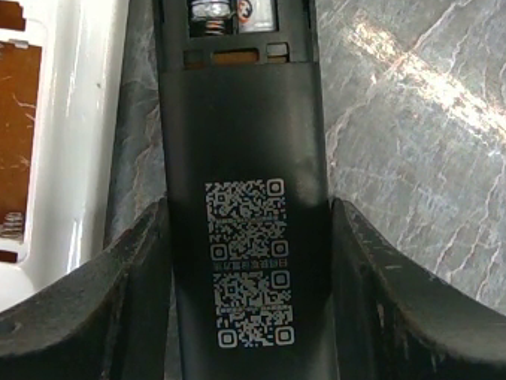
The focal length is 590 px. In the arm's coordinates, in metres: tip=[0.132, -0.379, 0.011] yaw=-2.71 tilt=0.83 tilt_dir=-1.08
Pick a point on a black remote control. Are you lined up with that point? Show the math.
Black remote control: pixel (245, 128)
Going straight down, the gripper lands at: (253, 220)
Gap right in the picture ≈ 0.000 m
Gap up in the picture ≈ 0.023 m
Picture right, in the arm's axes = (cos(yaw), sin(yaw)) = (cos(-2.71), sin(-2.71)) = (-0.908, -0.418)
Picture up, in the arm's axes = (-sin(yaw), cos(yaw)) = (0.418, -0.908)
Move = gap right × picture right + gap up × picture up = 0.000 × (-0.908, -0.418) + 0.023 × (0.418, -0.908) = (0.010, -0.021) m
New position = tip + move = (0.132, -0.379) + (0.010, -0.021) = (0.142, -0.400) m
Distance to move = √(0.010² + (-0.021)²) = 0.023 m
Lined up (within 0.02 m)? 0.023 ≥ 0.02, so no
